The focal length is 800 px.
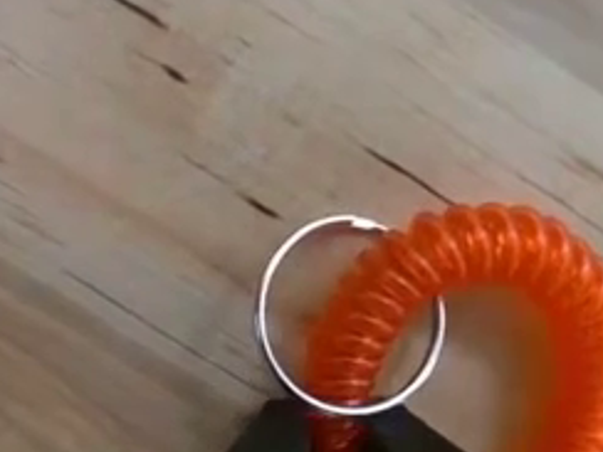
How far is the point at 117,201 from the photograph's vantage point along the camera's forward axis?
3.67 inches

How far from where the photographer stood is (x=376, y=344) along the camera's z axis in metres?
0.093

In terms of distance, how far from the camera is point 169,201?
0.093m

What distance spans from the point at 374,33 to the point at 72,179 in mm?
38

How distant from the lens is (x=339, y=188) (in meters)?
0.094

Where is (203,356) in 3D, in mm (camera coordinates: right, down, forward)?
(-12, 16, 98)

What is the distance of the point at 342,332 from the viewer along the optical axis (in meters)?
0.093

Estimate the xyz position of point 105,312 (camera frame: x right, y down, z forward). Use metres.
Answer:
(-0.024, 0.011, 0.096)

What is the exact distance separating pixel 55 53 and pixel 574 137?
59 mm

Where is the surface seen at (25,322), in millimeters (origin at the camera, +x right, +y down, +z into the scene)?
(-34, 12, 96)

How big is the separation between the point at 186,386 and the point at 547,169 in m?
0.050

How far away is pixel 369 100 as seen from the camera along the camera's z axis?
9.1cm

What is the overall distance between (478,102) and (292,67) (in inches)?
0.82

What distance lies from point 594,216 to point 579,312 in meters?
0.011

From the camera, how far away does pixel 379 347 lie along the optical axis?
0.305 ft

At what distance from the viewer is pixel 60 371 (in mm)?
98

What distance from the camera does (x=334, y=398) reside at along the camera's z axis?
0.095 m

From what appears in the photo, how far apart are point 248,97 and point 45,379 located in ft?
0.141
